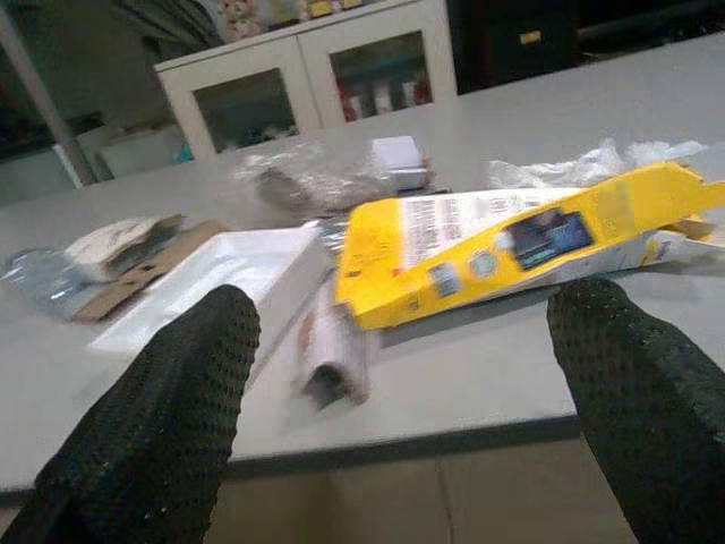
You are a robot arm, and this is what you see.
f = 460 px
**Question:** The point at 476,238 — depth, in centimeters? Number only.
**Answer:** 24.8

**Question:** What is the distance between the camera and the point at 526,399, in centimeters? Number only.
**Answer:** 20.8

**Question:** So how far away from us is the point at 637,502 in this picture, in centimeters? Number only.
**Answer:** 7.3

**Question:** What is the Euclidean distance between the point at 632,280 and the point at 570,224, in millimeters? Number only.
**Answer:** 55

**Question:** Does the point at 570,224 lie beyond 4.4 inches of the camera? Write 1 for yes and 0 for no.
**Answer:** 1

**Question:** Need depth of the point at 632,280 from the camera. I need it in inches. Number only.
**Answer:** 10.3

